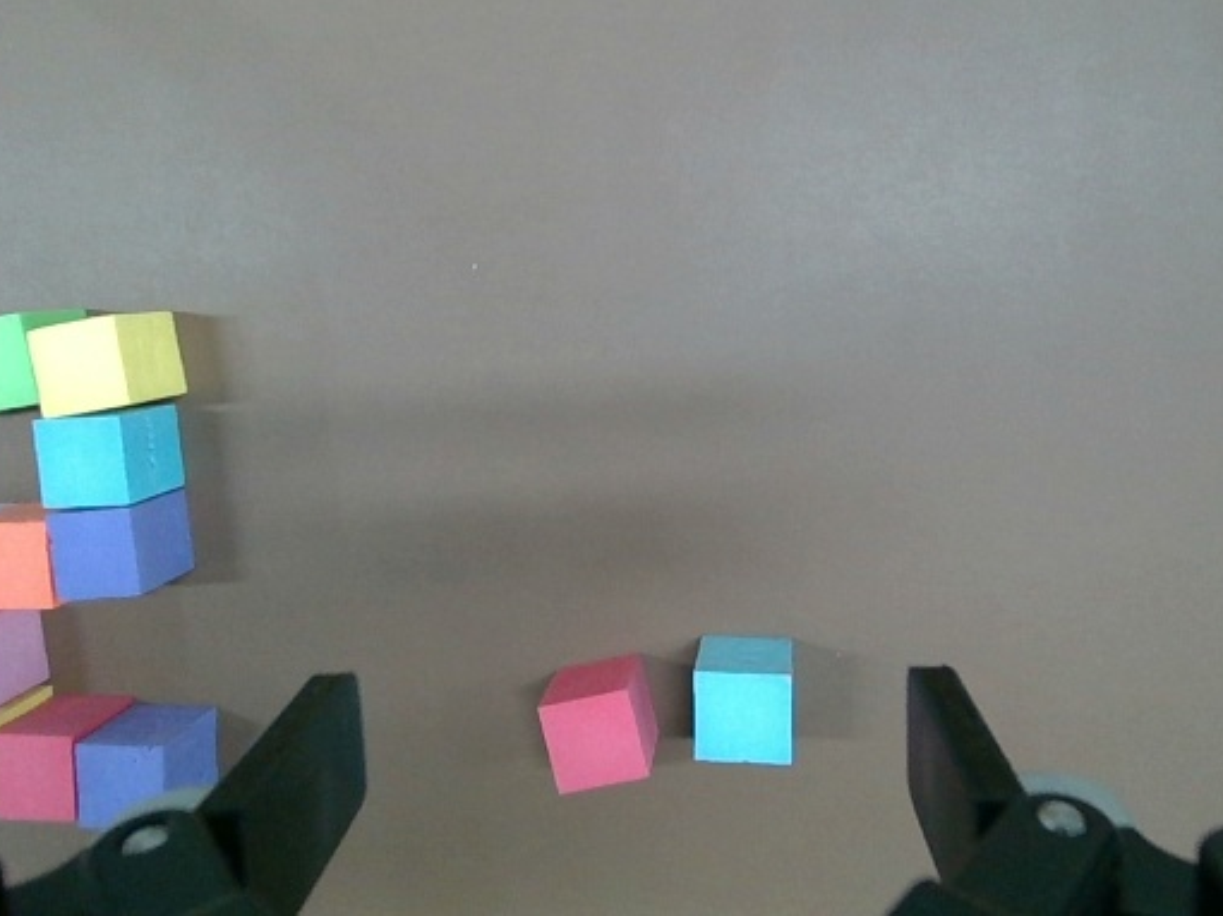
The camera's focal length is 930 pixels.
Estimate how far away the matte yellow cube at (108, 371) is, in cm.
58.5
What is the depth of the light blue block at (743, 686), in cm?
57.2
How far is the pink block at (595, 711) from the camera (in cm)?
57.8
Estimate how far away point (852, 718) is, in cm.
62.6
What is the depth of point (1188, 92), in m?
0.574
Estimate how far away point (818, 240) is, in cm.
60.1
